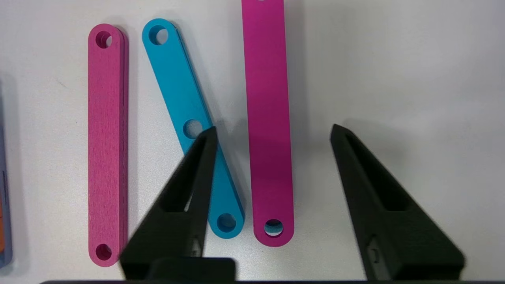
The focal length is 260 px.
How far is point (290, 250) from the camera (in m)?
0.133
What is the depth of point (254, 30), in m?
0.126
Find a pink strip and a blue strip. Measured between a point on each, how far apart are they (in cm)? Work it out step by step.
Pink strip: at (262, 12), depth ≈ 12.5 cm
Blue strip: at (169, 59), depth ≈ 13.0 cm
Offset across the image ≈ 5.2 cm
Depth offset = 13.0 - 12.5 = 0.5 cm
Distance = sqrt(offset across the image^2 + depth offset^2) = sqrt(5.2^2 + 0.5^2) = 5.2 cm
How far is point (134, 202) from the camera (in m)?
0.140
